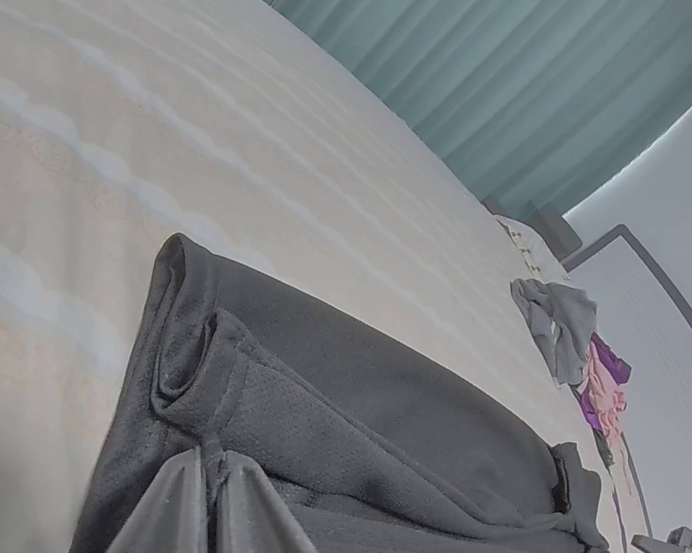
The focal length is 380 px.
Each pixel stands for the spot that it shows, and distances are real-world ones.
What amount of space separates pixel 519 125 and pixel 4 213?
1.956m

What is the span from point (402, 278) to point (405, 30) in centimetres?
142.7

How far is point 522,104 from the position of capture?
1.619 meters

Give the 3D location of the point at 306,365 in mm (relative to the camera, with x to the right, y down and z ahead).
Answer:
(-15, 37, 154)

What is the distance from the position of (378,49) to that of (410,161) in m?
0.955

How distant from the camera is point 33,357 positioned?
0.249 ft

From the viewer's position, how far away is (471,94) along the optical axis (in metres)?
1.568

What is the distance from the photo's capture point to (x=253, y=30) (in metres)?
0.518

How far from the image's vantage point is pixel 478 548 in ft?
0.566

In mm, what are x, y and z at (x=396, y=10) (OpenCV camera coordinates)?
(255, -1001, 1313)

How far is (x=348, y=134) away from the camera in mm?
493

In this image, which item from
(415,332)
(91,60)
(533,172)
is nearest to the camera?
(91,60)

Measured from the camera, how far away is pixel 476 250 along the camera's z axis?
2.295ft

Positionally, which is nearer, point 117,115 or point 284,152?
point 117,115

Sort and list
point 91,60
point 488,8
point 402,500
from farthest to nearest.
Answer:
point 488,8 → point 91,60 → point 402,500

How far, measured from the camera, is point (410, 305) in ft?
0.993

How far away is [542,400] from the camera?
51.8cm

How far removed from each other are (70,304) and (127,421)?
4.1 cm

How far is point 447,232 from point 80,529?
0.572 metres

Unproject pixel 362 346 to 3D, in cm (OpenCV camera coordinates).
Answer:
(0.9, 3.4, 18.8)

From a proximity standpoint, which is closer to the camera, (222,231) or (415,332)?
(222,231)

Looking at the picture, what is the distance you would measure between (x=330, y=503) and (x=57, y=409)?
0.096 meters

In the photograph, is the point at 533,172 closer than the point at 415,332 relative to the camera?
No
